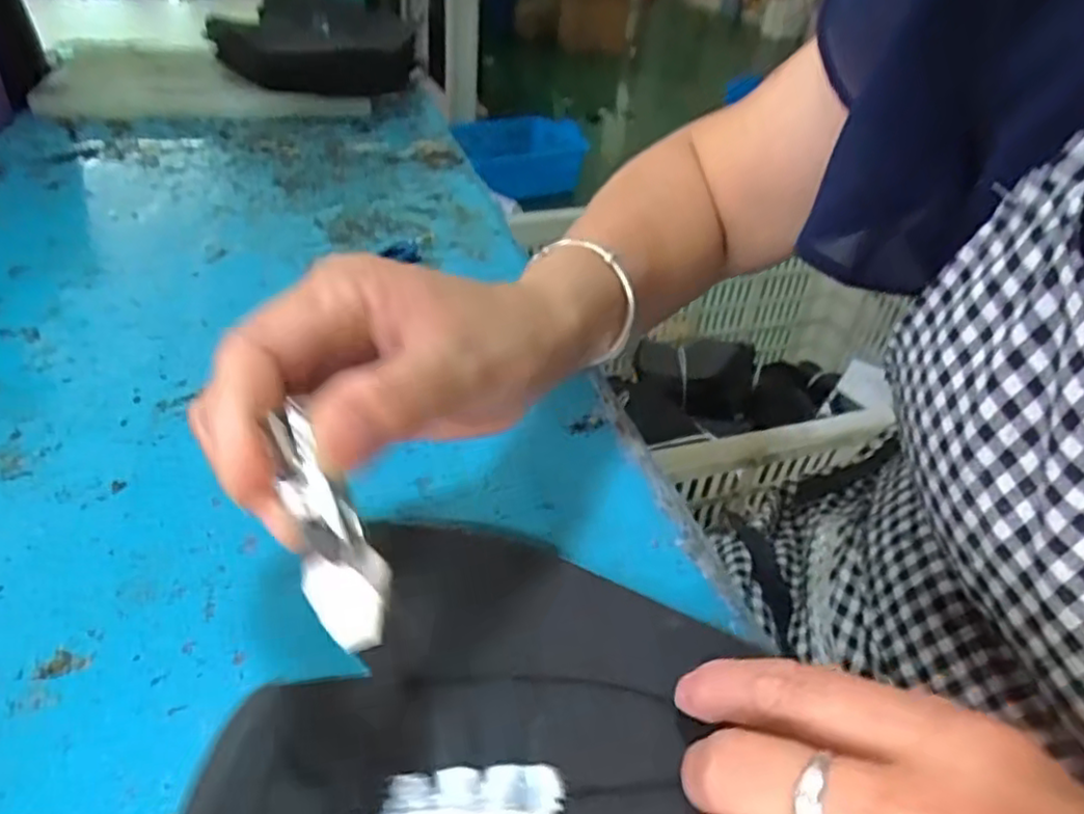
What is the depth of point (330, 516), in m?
0.160
